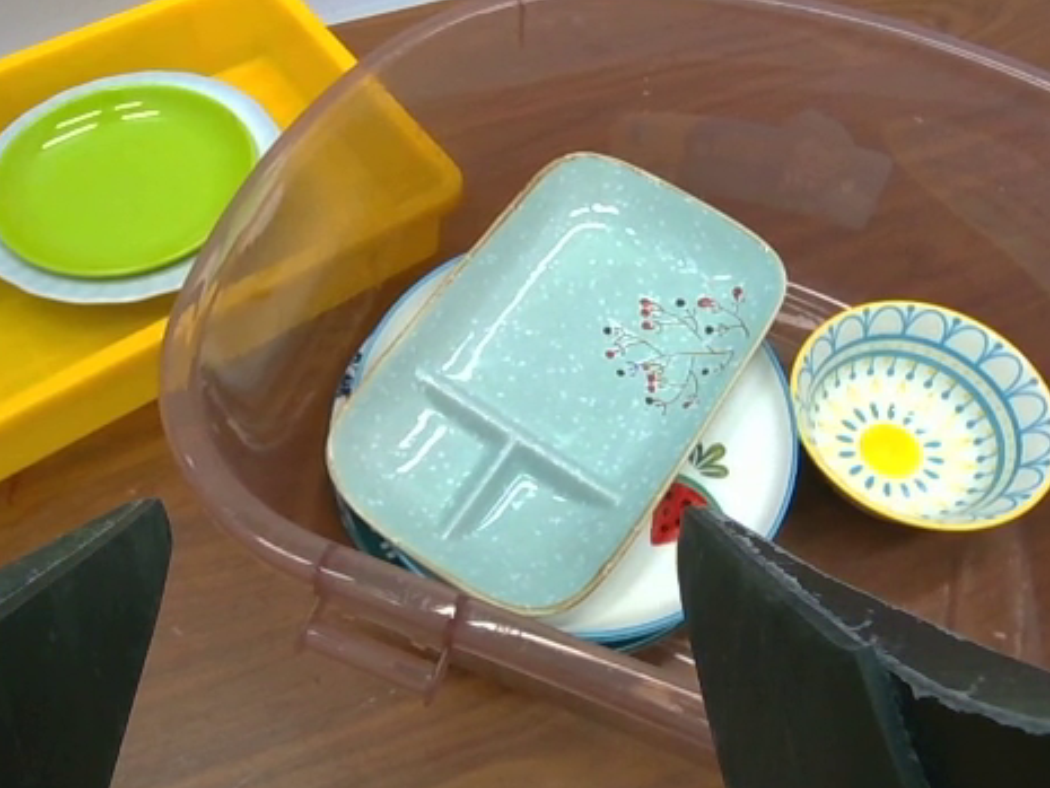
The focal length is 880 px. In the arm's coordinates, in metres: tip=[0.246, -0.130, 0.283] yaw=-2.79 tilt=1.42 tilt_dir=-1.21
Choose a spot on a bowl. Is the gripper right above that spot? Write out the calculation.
Bowl: pixel (929, 418)
Spot straight below the gripper: (452, 785)
Gap right in the picture ≈ 0.246 m
Gap up in the picture ≈ 0.171 m
Picture right, in the arm's axes = (cos(yaw), sin(yaw)) = (cos(-2.79), sin(-2.79)) = (-0.939, -0.344)
Picture up, in the arm's axes = (-sin(yaw), cos(yaw)) = (0.344, -0.939)
Move = gap right × picture right + gap up × picture up = 0.246 × (-0.939, -0.344) + 0.171 × (0.344, -0.939) = (-0.172, -0.245) m
Goal = tip + move = (0.246, -0.130) + (-0.172, -0.245) = (0.074, -0.375) m
Length of the move = √((-0.172)² + (-0.245)²) = 0.299 m
Lined up (within 0.02 m)? 0.299 ≥ 0.02, so no
